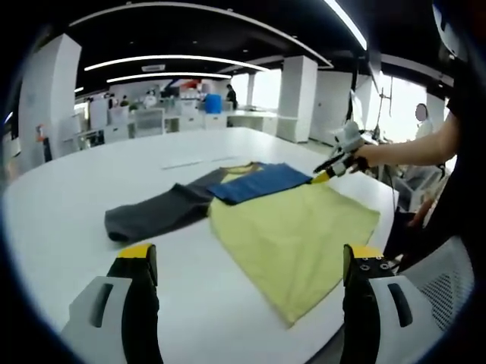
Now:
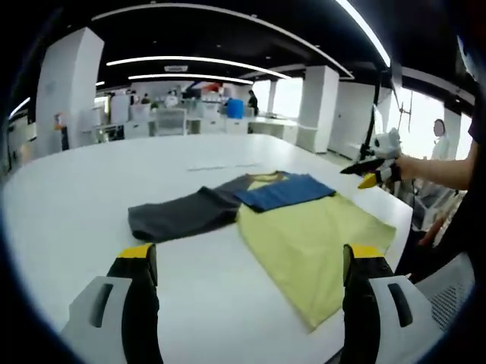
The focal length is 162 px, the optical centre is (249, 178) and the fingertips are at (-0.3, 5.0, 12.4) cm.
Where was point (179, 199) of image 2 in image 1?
[153, 198]
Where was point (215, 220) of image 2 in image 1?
[185, 216]
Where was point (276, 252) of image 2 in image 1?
[249, 244]
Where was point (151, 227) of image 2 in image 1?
[126, 228]
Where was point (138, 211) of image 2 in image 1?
[114, 213]
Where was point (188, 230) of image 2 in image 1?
[161, 228]
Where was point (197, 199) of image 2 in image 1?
[169, 197]
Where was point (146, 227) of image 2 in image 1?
[122, 229]
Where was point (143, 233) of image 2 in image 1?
[118, 235]
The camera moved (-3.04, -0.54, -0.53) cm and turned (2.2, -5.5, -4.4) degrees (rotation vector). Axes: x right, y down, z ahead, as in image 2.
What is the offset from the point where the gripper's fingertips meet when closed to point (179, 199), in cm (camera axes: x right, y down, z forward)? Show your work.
Match in image 1: (153, 198)
Lens distortion: too large to triangulate
Depth ≈ 34.2 cm
Right of the camera ≈ -16.0 cm
Down from the camera ≈ 4.8 cm
From the fingertips = (right, down, depth) - fingertips = (-16.0, 4.8, 34.2) - (-0.3, 5.0, 12.4) = (-15.7, -0.2, 21.8) cm
Would closing now pinch that exact spot? no
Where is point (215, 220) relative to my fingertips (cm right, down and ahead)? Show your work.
Match in image 1: (185, 216)
Lens distortion: too large to triangulate
Depth ≈ 29.8 cm
Right of the camera ≈ -6.6 cm
Down from the camera ≈ 8.1 cm
From the fingertips = (right, down, depth) - fingertips = (-6.6, 8.1, 29.8) - (-0.3, 5.0, 12.4) = (-6.3, 3.1, 17.4) cm
Would closing now pinch that exact spot? no
